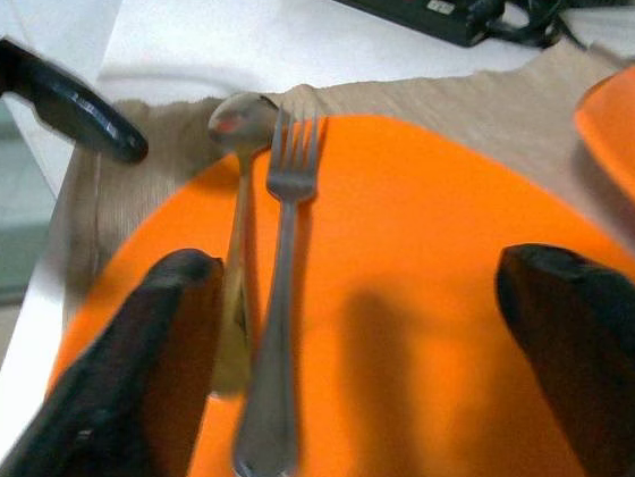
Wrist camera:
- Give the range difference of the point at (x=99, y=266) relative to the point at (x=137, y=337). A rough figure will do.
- 12 cm
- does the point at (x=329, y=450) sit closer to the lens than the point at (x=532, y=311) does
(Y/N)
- N
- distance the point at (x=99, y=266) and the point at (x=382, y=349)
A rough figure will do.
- 12 cm
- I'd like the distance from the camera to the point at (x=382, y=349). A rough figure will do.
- 17 cm
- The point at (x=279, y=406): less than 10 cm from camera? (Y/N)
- N
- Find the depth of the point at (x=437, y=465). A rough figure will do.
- 14 cm
